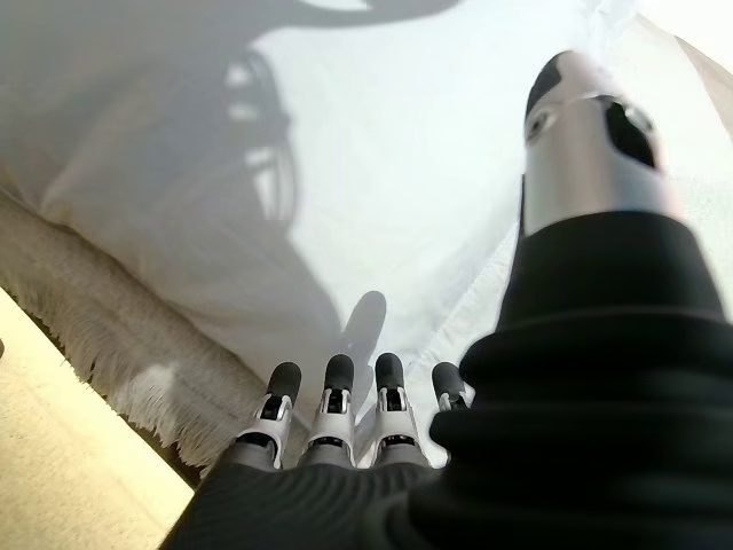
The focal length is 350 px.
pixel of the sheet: (x=378, y=150)
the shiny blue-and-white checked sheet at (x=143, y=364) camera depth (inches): Can't see any shiny blue-and-white checked sheet.
